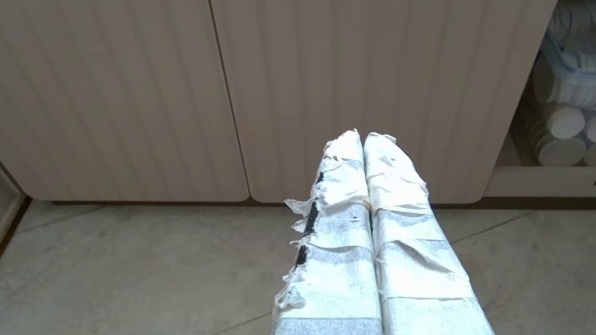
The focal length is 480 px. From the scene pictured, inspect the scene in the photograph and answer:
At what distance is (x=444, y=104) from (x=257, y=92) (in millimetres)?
261

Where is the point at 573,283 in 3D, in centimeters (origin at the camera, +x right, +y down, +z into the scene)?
(46.9, 19.7, 77.9)

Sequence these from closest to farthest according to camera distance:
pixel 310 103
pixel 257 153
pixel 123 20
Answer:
pixel 123 20 → pixel 310 103 → pixel 257 153

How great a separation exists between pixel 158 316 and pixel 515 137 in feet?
2.306

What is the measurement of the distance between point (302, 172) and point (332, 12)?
0.306 metres

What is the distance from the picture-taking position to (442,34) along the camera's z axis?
1.883ft

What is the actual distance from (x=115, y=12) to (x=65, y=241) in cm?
49.7

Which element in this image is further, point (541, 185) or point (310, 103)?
point (541, 185)

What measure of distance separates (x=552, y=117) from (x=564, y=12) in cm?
20.2

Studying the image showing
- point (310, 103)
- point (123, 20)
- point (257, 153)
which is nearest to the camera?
point (123, 20)

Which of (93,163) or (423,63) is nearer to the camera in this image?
(423,63)

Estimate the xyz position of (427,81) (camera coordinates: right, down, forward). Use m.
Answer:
(0.172, -0.113, 0.628)

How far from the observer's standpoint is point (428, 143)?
72.3 centimetres

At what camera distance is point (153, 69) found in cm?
65.4

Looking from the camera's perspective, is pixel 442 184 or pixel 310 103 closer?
pixel 310 103

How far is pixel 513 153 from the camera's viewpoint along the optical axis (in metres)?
0.847

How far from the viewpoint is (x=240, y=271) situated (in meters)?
0.838

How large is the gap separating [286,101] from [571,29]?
0.515 meters

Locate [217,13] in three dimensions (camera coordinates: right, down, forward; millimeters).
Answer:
(-95, -183, 580)

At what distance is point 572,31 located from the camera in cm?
79.1

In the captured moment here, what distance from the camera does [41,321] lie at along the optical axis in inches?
31.26

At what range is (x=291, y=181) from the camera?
32.38 inches

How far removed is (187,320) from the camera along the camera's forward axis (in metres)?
0.779
